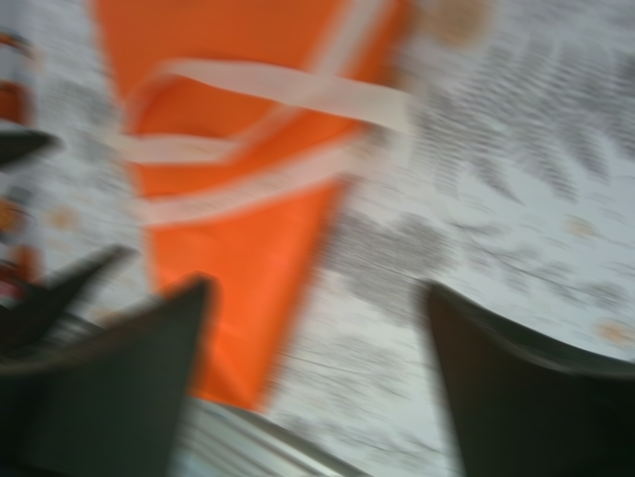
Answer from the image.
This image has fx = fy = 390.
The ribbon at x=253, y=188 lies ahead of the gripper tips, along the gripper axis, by 15.4 cm.
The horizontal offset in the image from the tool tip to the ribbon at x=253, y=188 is 5.3 cm to the left.
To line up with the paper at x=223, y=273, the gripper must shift left.
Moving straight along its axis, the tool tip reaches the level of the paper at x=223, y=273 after 12.1 cm.
